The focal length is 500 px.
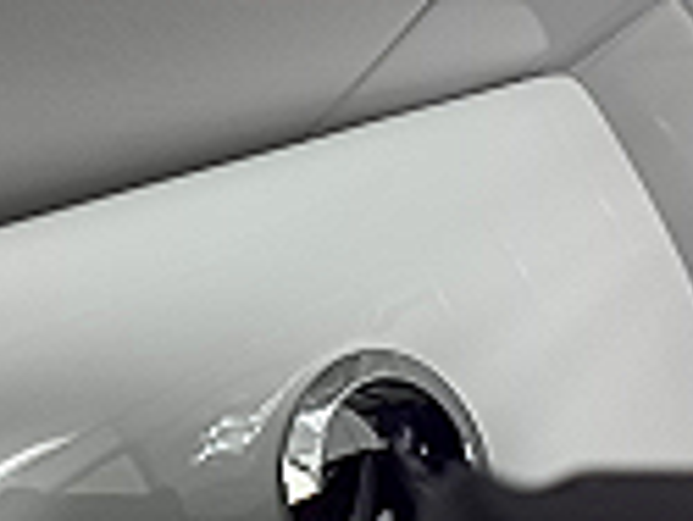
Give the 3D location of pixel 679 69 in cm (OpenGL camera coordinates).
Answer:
(18.7, 10.8, -30.3)

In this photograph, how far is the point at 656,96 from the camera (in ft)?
1.024

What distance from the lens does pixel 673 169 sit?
1.008 ft

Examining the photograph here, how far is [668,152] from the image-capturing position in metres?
0.308

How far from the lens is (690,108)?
0.982 feet

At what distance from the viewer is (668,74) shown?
1.007ft

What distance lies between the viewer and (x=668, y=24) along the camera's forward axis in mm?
305

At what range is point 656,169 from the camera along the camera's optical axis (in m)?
0.312

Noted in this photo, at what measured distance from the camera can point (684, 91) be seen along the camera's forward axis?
300 mm

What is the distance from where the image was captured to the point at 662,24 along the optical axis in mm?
306
